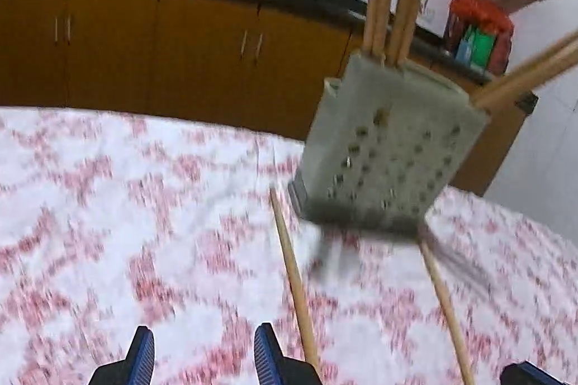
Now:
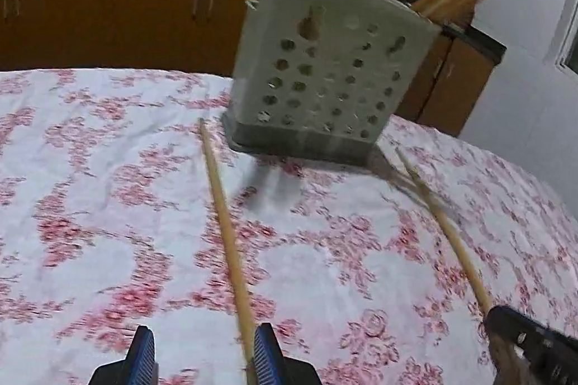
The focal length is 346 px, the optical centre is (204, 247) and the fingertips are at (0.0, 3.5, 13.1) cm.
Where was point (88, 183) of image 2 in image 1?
[174, 245]
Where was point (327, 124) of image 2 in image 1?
[384, 202]
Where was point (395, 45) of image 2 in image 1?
[451, 133]
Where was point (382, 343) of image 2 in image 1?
out of view
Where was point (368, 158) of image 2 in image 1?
[415, 232]
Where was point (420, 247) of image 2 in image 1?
[455, 316]
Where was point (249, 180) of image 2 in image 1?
[316, 252]
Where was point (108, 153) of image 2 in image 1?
[190, 215]
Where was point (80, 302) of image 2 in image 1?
[176, 359]
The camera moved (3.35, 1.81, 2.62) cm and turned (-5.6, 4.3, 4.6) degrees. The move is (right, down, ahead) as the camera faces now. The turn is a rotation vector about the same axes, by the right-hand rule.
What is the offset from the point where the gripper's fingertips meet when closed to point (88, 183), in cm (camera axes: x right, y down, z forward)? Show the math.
Match in image 1: (174, 245)
Lens distortion: too large to triangulate
Estimated depth ~ 20.1 cm
Right of the camera ~ -7.2 cm
Down from the camera ~ -3.9 cm
Offset = (right, down, depth) - fingertips = (-7.2, -3.9, 20.1) - (0.0, 3.5, 13.1) = (-7.2, -7.4, 7.0) cm
If I closed now, would that point be between the fingertips? no
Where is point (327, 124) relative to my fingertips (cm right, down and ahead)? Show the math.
Match in image 1: (384, 202)
Lens distortion: too large to triangulate
Estimated depth ~ 24.1 cm
Right of the camera ~ 9.4 cm
Down from the camera ~ -9.4 cm
Offset = (right, down, depth) - fingertips = (9.4, -9.4, 24.1) - (0.0, 3.5, 13.1) = (9.4, -12.9, 11.0) cm
If I closed now, would that point be between the fingertips? no
